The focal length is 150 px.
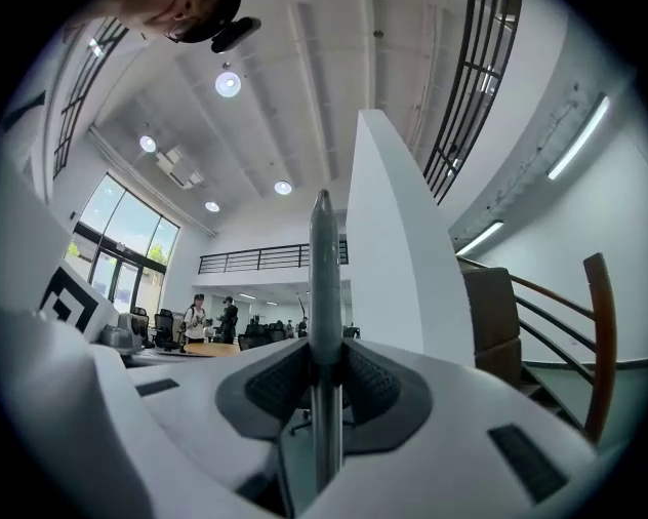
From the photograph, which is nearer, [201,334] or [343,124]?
[201,334]

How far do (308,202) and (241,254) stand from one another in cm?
334.8

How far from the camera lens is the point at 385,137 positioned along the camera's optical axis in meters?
0.405

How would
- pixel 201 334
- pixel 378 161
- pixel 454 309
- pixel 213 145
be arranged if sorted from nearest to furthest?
pixel 454 309 → pixel 378 161 → pixel 201 334 → pixel 213 145

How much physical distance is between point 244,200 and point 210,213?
1884 mm

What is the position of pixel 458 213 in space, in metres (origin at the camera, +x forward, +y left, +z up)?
(1.657, -1.819, 0.633)

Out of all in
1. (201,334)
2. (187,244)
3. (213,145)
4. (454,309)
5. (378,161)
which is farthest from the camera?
(187,244)

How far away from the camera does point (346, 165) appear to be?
532.2 centimetres

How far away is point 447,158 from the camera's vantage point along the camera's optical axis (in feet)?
5.645

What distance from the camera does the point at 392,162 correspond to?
0.355 meters

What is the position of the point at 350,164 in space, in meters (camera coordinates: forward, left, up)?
(5.281, -0.971, 3.580)

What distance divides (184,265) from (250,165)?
4.731m

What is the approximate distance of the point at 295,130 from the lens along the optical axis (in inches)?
160.02

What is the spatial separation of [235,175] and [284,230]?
2933mm

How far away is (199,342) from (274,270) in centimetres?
311.9

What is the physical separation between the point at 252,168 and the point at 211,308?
643.5cm

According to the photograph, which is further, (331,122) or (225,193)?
(225,193)

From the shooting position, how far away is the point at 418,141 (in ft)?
12.283

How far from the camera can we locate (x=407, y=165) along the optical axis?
1.116ft

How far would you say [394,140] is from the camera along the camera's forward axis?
393 mm

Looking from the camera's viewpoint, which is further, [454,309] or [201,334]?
[201,334]

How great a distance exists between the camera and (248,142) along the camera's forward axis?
13.443 ft

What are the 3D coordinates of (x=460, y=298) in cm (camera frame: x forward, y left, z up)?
(20.8, -23.4, -6.6)
